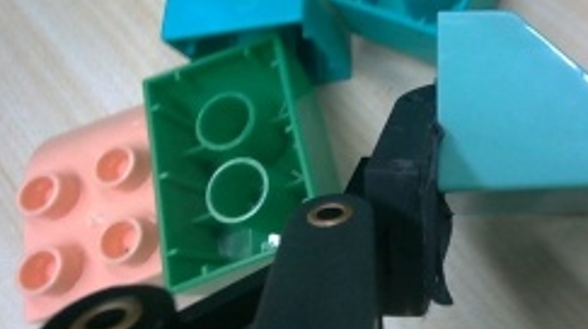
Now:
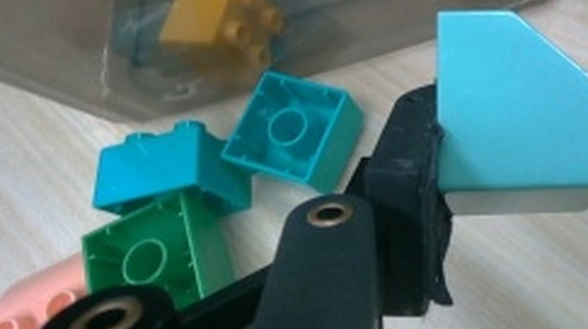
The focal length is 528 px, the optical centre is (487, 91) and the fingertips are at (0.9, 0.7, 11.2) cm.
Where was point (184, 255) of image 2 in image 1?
[278, 118]
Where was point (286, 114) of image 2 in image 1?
out of view
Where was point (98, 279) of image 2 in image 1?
[163, 138]
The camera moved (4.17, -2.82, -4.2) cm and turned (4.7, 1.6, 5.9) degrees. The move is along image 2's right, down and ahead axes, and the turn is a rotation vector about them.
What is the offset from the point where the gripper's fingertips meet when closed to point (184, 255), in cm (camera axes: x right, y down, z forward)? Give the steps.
Same point in image 1: (278, 118)
Lens distortion: small
Without the rotation = (278, 118) rotated by (-4.7, -1.6, -5.9) degrees = (265, 185)
Shift in x = 265 - 184 = 81 px
Pixels from centre = 265 - 487 = -222 px
Depth = (focal length * move right - pixels from centre * move ahead) / shift = (528 * 4.17 - (-222) * (-4.2)) / 81 = (2201.76 - 932.4) / 81 = 1269.36 / 81 = 15.7 cm
Right of the camera = (x - centre x) * depth / focal length = (184 - 487) * 15.7 / 528 = -9.0 cm
Down from the camera = (y - centre y) * depth / focal length = (255 - 91) * 15.7 / 528 = 4.9 cm
Offset = (right, down, depth) - fingertips = (-9.0, 4.9, 15.7) - (0.9, 0.7, 11.2) = (-9.9, 4.2, 4.5) cm
Between the fingers? no
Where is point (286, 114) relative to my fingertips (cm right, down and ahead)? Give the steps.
Same point in image 1: out of view, so can't triangulate
Estimated depth ≈ 17.0 cm
Right of the camera = (x - centre x) * depth / focal length = (286 - 487) * 17.0 / 528 = -6.5 cm
Down from the camera = (y - centre y) * depth / focal length = (114 - 91) * 17.0 / 528 = 0.7 cm
Offset = (right, down, depth) - fingertips = (-6.5, 0.7, 17.0) - (0.9, 0.7, 11.2) = (-7.4, 0.0, 5.8) cm
Between the fingers? no
